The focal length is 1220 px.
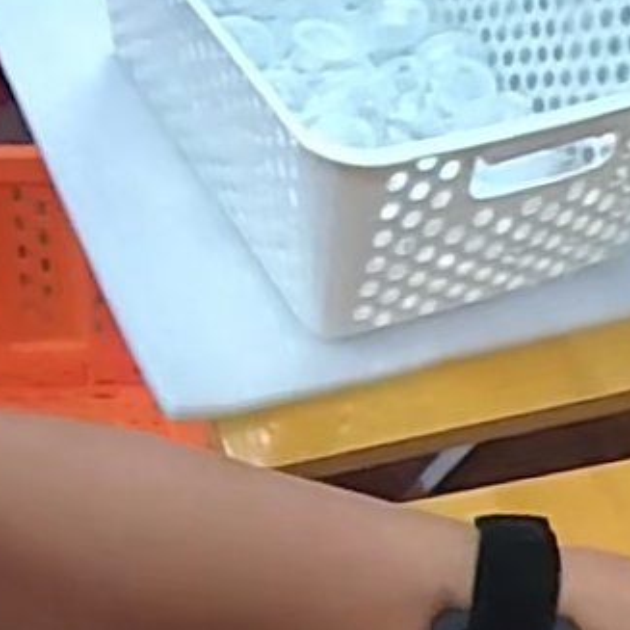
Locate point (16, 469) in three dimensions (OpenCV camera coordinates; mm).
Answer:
(-75, 39, 299)

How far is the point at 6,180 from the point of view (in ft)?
3.147

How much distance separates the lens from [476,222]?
0.517 metres

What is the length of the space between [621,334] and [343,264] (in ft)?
0.500

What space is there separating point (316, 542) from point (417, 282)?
0.798 feet

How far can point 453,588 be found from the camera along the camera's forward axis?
302 millimetres

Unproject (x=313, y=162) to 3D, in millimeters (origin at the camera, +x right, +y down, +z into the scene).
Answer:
(-2, -56, 472)

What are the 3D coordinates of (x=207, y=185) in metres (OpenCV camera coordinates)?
(-0.054, -0.063, 0.611)

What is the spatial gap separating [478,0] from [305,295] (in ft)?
0.743

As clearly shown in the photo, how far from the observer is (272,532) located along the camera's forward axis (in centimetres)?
30.6

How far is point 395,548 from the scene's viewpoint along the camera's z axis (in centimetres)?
30.5

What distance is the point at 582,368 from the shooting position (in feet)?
1.870

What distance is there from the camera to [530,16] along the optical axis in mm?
655

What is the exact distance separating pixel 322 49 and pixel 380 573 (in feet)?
1.291

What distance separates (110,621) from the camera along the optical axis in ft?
1.000

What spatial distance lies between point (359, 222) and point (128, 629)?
8.95 inches

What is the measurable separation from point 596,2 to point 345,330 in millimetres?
203

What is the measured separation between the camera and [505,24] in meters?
0.669
